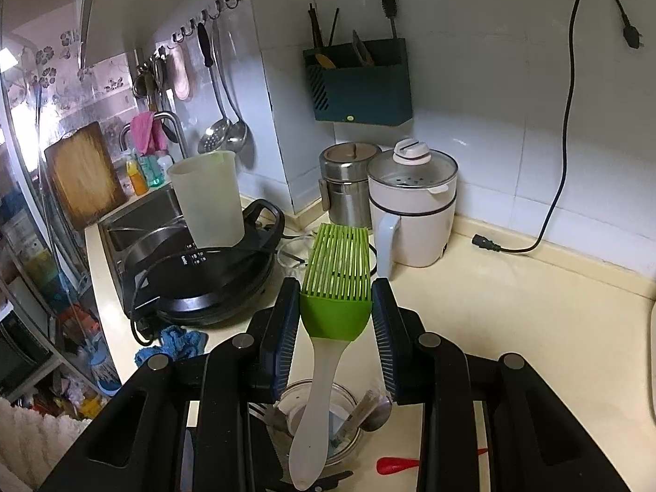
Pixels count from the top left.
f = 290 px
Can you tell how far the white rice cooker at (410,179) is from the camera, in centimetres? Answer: 45.1 centimetres
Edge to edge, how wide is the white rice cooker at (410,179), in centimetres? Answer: 15.3 centimetres
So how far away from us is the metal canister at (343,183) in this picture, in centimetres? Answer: 58.5 centimetres
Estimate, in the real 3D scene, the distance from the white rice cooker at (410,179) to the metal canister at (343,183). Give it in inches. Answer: 6.7 inches
